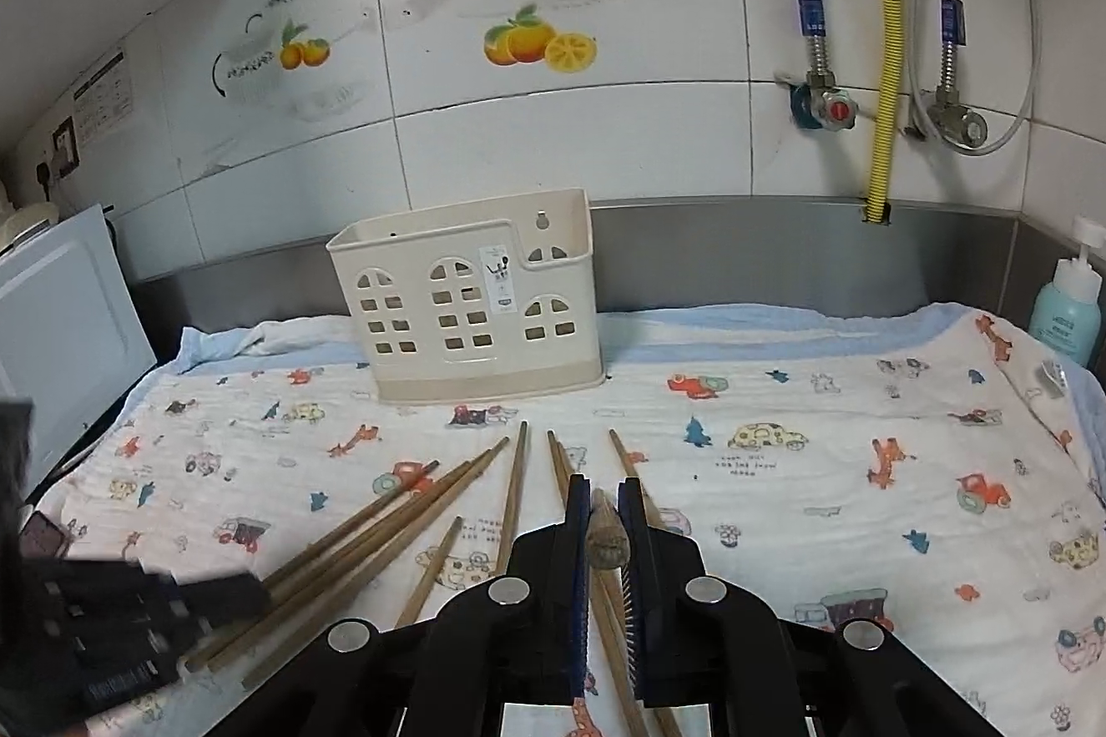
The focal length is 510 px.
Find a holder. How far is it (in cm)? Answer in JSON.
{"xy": [475, 303], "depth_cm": 35.6}
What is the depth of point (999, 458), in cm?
27.2
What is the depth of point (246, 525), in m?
0.290
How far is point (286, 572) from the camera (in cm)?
25.8
